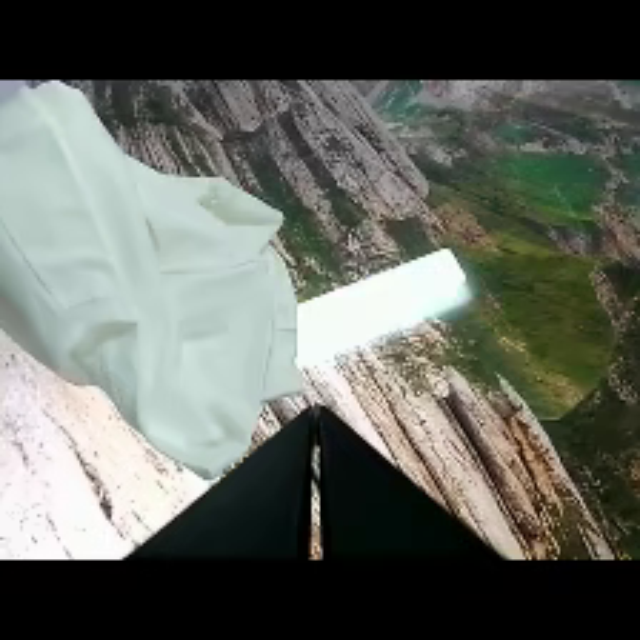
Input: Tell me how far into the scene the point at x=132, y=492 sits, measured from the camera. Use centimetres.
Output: 51.8 cm
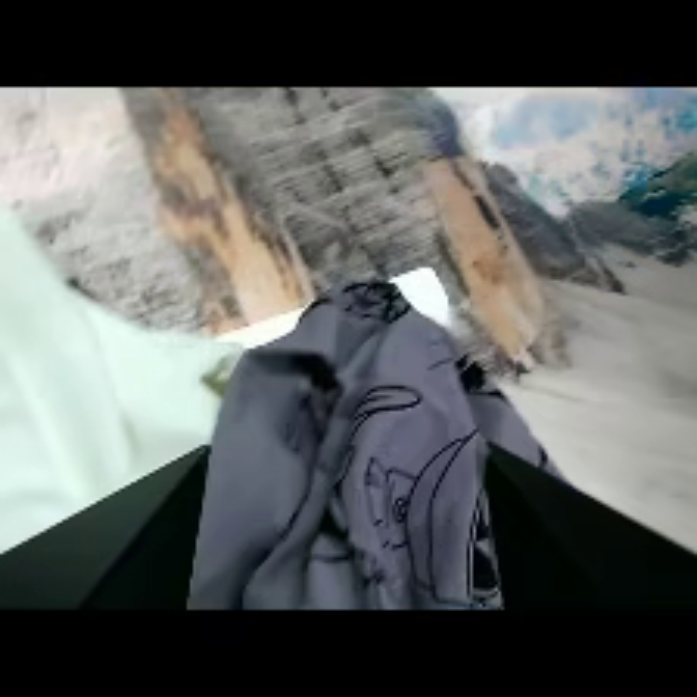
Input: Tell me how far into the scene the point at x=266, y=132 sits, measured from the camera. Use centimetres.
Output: 51.5 cm
